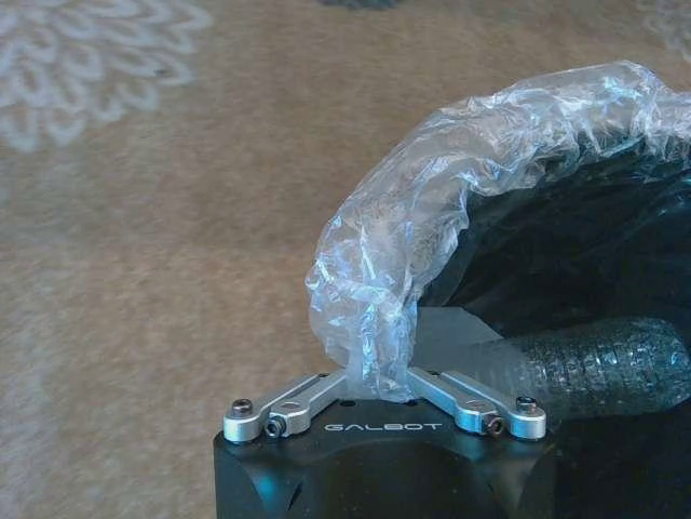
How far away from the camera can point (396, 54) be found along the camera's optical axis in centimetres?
63.2

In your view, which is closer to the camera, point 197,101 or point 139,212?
point 139,212

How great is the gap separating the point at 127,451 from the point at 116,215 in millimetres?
240

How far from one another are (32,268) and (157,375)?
16.4 cm

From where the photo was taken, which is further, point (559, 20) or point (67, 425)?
point (559, 20)

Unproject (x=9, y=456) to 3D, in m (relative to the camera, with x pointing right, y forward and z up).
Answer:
(-0.297, 0.370, -0.168)

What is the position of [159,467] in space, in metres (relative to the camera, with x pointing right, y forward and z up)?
(-0.177, 0.396, -0.189)

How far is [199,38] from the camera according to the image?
55.5 cm

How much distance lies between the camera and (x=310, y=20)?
61.1 cm

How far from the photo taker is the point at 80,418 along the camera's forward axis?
39.2 centimetres

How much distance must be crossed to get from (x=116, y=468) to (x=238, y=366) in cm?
13.9

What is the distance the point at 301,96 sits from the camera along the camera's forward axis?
1.857 feet

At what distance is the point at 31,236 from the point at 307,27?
444 mm

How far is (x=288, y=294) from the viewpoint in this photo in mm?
478

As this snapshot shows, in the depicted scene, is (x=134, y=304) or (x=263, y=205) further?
(x=263, y=205)

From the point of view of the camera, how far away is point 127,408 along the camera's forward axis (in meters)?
0.404

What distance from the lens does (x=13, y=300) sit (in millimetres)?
408
